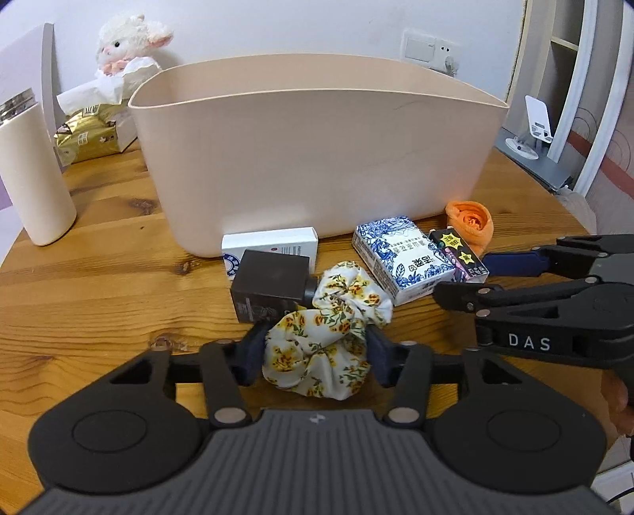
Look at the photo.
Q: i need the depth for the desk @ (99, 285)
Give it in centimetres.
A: 17.9
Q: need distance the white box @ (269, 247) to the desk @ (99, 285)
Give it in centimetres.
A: 14.0
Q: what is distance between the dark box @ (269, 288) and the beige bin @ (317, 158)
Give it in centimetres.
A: 7.6
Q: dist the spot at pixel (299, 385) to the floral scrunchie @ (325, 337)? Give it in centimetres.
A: 2.8
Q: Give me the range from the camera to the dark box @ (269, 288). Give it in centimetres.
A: 15.1
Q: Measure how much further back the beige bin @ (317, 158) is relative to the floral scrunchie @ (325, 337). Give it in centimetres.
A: 2.7
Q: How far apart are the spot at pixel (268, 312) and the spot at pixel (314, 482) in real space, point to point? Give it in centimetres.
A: 11.9
